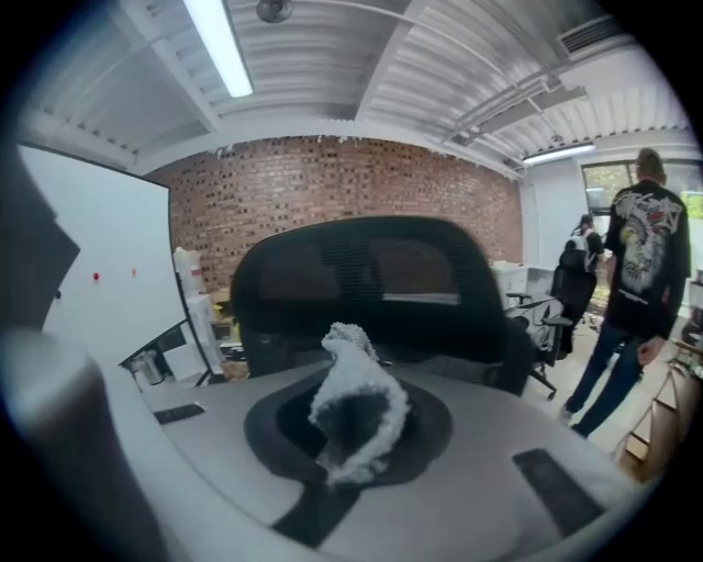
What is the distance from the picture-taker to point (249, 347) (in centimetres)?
27.4

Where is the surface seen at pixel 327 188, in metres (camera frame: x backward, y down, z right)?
(-1.548, -0.910, -0.249)

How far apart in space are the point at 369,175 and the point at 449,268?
6.111 ft

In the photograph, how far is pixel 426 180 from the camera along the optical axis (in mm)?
1755

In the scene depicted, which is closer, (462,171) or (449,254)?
(449,254)

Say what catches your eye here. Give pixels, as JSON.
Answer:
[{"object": "cloth", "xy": [354, 404]}, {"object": "headrest", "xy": [363, 280]}]

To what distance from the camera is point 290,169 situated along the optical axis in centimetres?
143.1

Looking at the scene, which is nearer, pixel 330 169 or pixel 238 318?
pixel 238 318

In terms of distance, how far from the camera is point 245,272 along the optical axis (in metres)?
0.20

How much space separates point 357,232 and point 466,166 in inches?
112.21

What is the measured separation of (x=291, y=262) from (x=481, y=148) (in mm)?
3314

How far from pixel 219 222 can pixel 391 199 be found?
1.85 meters

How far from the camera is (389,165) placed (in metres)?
1.64

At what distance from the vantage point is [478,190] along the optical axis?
1942mm

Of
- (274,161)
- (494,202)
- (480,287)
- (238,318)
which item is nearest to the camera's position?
(480,287)

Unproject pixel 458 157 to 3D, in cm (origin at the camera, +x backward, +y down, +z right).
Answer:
(-179.4, -171.3, 151.7)

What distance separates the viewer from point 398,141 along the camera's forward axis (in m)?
1.60

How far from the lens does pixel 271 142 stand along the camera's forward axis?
1.33m
